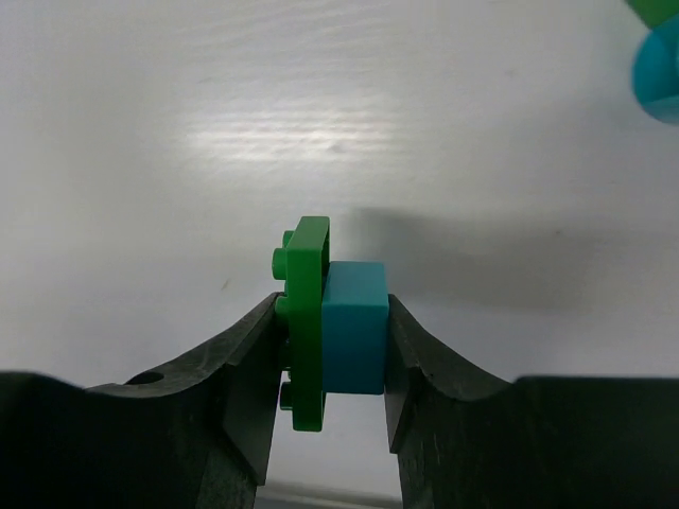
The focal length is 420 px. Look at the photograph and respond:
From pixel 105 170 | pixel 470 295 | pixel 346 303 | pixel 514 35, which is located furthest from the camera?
pixel 105 170

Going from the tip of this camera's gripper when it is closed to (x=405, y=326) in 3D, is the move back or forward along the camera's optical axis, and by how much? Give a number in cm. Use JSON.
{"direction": "back", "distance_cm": 3.9}

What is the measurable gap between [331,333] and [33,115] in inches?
7.64

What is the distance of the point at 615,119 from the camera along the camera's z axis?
151mm

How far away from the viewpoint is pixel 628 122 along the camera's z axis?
15.1 cm

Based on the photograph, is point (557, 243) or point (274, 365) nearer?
point (274, 365)

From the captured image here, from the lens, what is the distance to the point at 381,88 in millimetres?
166

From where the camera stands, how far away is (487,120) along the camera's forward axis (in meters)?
0.161

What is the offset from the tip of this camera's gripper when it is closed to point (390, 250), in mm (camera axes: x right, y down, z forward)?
(24, -19, 31)

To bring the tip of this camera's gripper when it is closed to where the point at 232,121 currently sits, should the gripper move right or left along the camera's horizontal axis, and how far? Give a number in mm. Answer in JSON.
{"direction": "left", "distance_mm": 45}

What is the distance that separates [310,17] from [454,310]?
135 millimetres

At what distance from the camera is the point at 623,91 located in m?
0.149

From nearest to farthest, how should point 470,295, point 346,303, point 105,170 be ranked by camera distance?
point 346,303
point 470,295
point 105,170

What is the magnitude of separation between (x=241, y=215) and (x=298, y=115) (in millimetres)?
52

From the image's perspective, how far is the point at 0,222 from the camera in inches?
8.74

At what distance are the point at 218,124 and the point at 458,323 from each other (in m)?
0.138

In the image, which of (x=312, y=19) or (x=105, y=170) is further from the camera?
(x=105, y=170)

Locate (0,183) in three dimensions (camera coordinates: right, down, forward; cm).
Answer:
(-18.3, -3.5, 21.6)

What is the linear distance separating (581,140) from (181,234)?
0.177m

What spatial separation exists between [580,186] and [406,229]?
69mm

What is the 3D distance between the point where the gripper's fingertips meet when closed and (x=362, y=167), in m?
0.061

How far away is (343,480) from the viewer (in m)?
0.214

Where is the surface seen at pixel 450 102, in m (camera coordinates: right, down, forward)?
(0.040, -0.058, 0.162)

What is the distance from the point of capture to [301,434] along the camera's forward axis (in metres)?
0.212

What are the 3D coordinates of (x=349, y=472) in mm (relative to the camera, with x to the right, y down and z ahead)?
(0, 113, 211)

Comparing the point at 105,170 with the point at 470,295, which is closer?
the point at 470,295

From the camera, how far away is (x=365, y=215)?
0.179 m
